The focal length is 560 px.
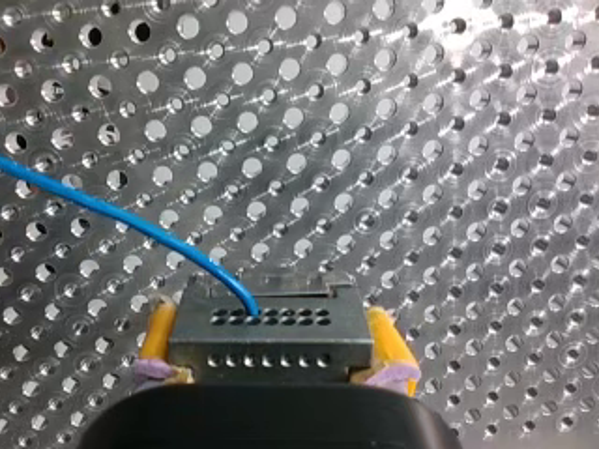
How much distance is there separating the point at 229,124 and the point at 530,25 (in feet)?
0.43

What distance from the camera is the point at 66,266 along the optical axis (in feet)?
0.84

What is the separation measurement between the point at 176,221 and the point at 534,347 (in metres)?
0.19

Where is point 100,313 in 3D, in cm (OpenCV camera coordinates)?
(-9.5, 4.2, 26.3)

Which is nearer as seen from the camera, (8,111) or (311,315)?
(311,315)

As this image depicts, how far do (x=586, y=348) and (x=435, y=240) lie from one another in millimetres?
99

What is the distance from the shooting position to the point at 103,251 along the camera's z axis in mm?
255

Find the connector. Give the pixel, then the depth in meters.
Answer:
[264, 328], 0.130 meters

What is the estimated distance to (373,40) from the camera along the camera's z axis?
24.0 centimetres

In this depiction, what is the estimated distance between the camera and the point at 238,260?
262mm

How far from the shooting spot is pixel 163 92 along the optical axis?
238mm

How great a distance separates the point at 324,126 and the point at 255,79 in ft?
0.12

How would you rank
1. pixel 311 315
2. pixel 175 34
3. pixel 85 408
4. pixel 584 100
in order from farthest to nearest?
pixel 85 408 → pixel 584 100 → pixel 175 34 → pixel 311 315

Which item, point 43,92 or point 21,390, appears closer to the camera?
point 43,92

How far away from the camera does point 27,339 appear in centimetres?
26.4

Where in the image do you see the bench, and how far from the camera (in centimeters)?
[504, 188], 26.3 centimeters

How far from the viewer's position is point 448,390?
0.29 meters

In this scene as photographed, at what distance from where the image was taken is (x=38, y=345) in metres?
0.27

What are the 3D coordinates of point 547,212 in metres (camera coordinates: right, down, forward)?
(0.114, -0.005, 0.268)
